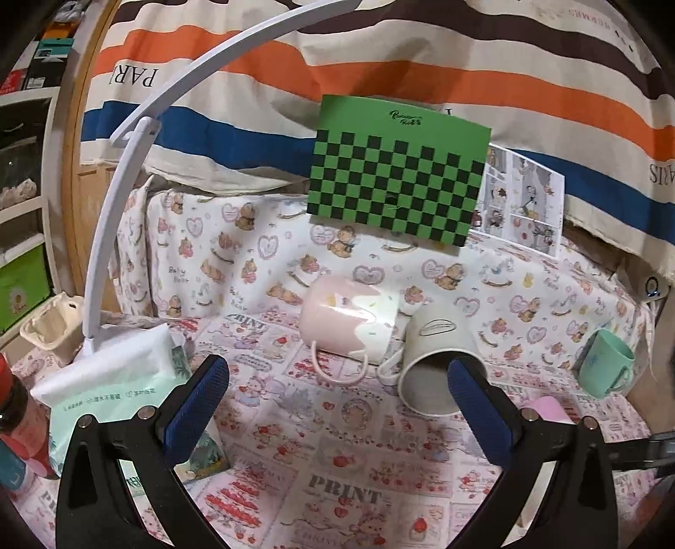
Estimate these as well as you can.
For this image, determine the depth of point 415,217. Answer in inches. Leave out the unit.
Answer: 9.7
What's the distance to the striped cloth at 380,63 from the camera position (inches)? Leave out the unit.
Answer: 9.2
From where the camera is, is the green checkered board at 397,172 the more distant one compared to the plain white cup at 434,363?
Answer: Nope.
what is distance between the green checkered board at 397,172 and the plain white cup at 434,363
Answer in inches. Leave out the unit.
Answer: 8.2
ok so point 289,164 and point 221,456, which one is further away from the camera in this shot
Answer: point 289,164
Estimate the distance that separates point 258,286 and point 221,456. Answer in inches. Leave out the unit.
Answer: 8.8
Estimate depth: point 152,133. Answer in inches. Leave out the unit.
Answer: 5.3
